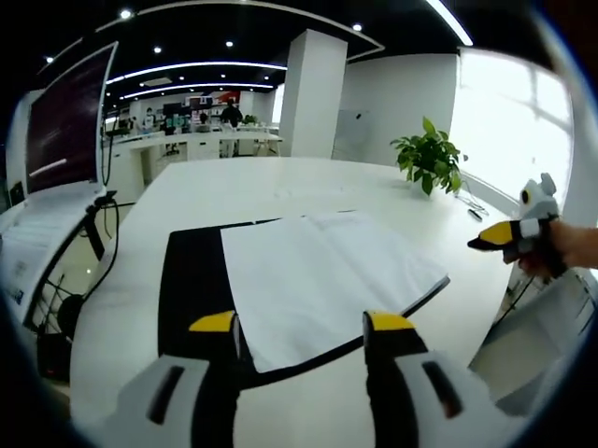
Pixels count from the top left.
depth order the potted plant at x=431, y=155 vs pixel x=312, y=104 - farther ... pixel x=312, y=104
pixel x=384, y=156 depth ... 112.1 in
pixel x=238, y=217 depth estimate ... 17.1 in
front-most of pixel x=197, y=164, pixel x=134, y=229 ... pixel x=134, y=229
